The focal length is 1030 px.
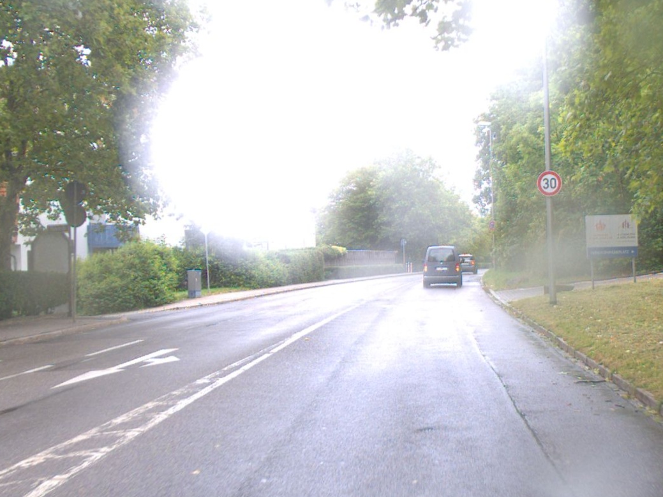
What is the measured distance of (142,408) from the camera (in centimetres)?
1081

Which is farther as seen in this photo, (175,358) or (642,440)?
(175,358)

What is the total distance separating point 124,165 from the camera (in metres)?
28.1

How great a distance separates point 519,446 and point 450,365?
6024mm

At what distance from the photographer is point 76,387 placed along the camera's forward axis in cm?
1313

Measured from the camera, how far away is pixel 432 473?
286 inches

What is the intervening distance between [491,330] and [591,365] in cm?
619

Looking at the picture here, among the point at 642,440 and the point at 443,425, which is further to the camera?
the point at 443,425

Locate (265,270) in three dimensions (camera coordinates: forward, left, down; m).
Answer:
(55.56, 3.47, 1.13)

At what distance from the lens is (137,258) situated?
40819 mm

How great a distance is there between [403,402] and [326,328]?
35.0 feet

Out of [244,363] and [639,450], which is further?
[244,363]

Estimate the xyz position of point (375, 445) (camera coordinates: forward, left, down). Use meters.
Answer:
(8.40, -0.36, 1.53)

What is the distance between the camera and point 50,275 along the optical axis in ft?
98.6

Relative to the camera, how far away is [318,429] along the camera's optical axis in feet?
30.2

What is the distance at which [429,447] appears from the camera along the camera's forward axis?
8206 mm

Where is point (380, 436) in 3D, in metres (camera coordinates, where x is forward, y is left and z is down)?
(8.80, -0.42, 1.53)

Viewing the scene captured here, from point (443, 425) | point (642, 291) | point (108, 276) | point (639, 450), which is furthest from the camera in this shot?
point (108, 276)

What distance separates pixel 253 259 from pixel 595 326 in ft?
124

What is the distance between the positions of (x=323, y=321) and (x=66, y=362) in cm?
754

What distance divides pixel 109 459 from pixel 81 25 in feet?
49.0

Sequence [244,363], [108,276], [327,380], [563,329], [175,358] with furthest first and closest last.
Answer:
[108,276] > [563,329] > [175,358] > [244,363] > [327,380]

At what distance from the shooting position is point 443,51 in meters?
13.0
